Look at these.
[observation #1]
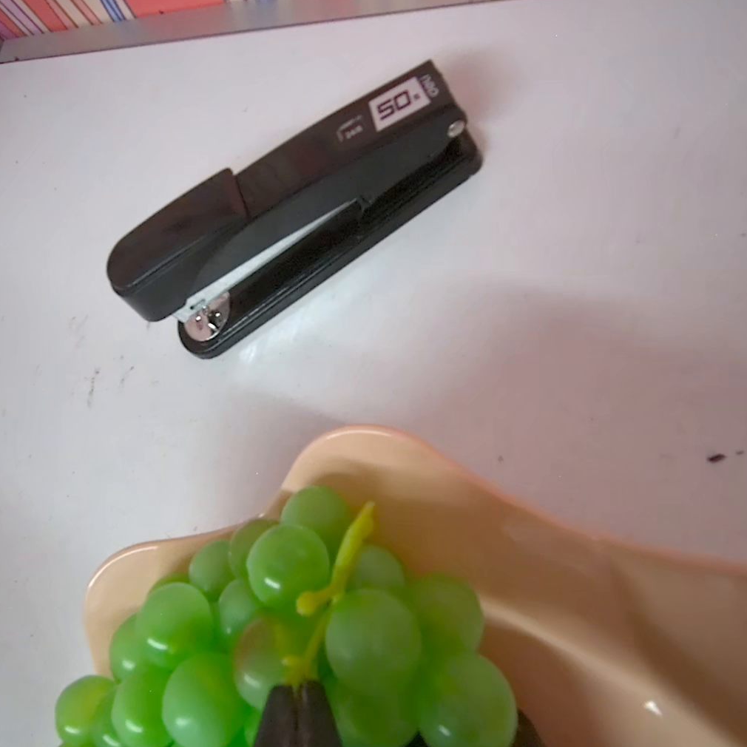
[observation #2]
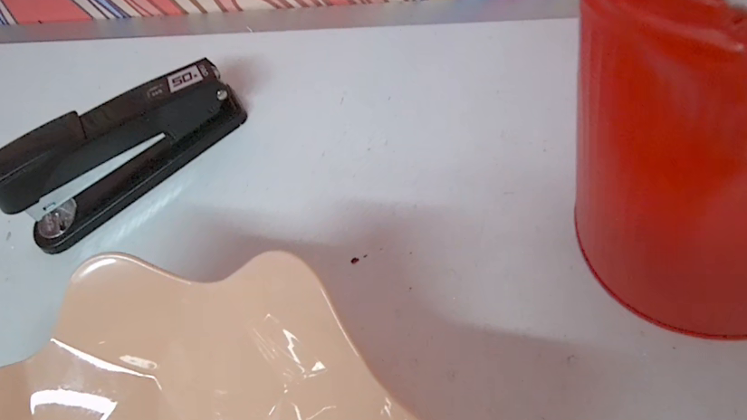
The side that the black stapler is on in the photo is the left.
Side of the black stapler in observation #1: left.
